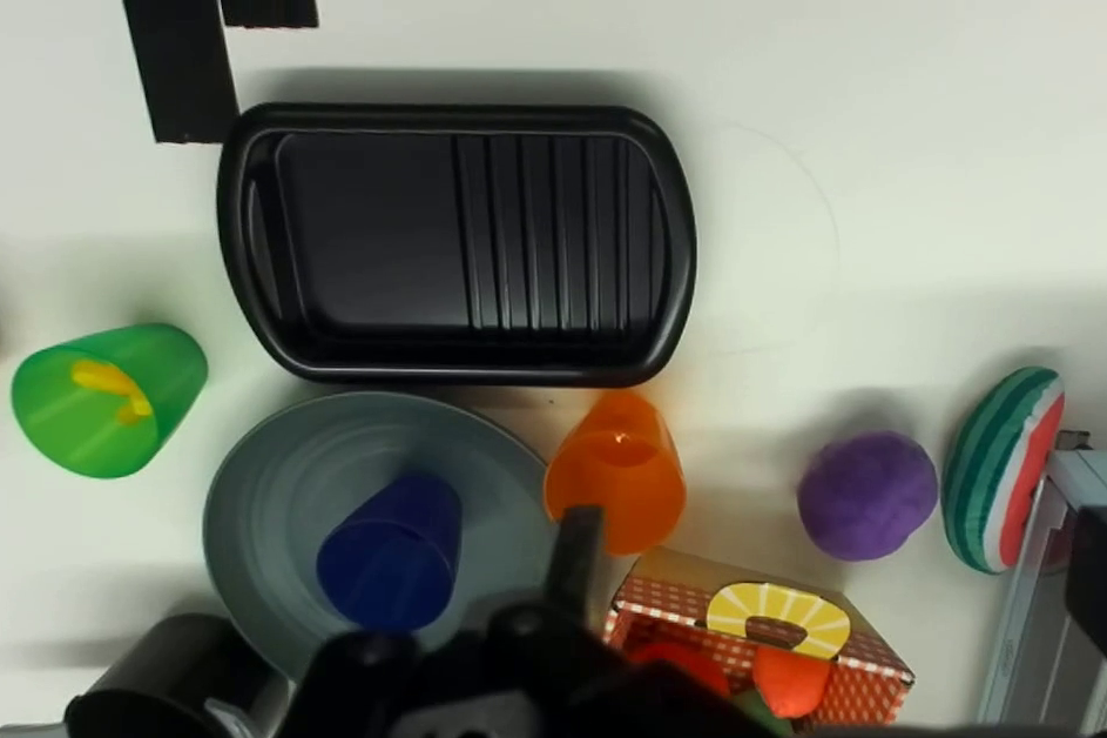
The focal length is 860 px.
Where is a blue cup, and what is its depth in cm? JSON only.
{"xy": [393, 554], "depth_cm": 47.6}
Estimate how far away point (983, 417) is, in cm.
50.2
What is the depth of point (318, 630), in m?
0.60
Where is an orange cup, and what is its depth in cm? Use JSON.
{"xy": [620, 477], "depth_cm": 52.6}
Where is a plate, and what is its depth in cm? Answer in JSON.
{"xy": [278, 494], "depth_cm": 55.7}
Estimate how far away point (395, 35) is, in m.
0.45
